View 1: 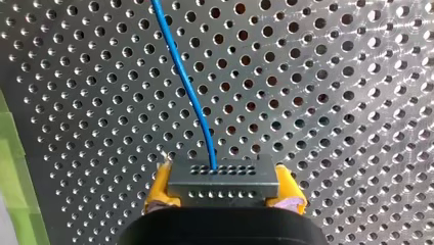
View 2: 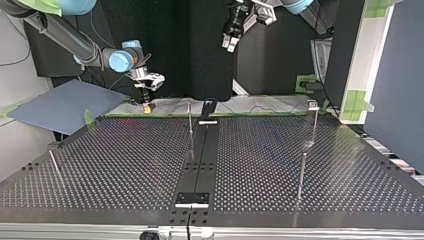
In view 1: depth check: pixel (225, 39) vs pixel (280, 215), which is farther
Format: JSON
{"estimate": "pixel (225, 39)"}

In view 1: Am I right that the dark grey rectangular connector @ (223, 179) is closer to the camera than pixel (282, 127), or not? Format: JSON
{"estimate": true}

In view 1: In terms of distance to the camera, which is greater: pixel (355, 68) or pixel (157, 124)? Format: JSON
{"estimate": "pixel (157, 124)"}

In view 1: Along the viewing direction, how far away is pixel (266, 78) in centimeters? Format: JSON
{"estimate_cm": 26}

